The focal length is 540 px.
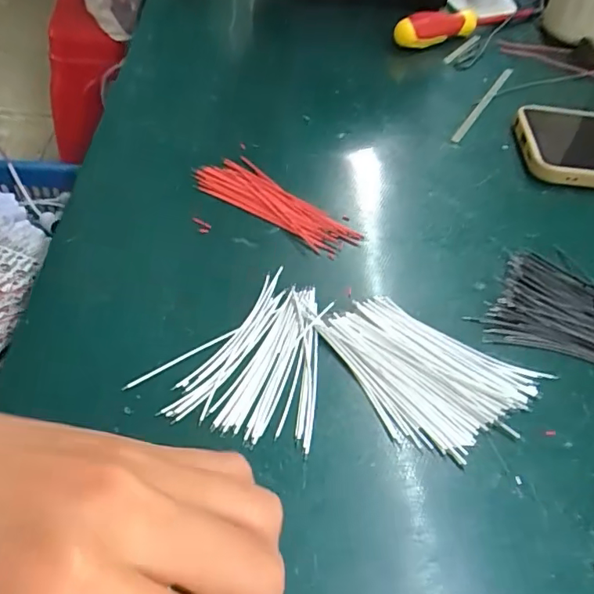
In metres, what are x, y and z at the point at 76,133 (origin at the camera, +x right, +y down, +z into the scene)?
(-0.518, -0.383, 1.267)

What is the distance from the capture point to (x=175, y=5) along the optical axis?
47.8 centimetres

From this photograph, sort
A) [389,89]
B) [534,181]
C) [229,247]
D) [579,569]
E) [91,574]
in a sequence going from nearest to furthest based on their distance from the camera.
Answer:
[91,574], [579,569], [229,247], [534,181], [389,89]

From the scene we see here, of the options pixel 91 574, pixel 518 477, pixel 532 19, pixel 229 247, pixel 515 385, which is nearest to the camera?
pixel 91 574

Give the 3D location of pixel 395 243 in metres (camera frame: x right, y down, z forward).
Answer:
(0.057, -0.031, 0.318)

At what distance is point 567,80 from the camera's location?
0.470 meters

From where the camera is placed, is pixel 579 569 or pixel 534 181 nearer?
pixel 579 569

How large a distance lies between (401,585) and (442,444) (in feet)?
0.198

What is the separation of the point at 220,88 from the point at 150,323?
0.712ft

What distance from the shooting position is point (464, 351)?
0.265m

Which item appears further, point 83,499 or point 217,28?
point 217,28

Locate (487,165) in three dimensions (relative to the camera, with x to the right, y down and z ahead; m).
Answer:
(0.126, -0.087, 0.369)

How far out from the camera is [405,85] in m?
0.444

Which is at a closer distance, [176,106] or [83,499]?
[83,499]

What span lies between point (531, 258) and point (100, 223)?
0.787ft

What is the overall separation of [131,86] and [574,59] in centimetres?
37.8

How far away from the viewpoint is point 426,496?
0.216m

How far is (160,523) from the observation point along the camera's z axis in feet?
0.431

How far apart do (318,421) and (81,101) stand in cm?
115.6

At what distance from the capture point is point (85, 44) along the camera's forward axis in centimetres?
110.8

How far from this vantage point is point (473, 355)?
0.870 feet

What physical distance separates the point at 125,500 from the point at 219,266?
6.59 inches

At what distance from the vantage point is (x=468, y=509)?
8.39 inches
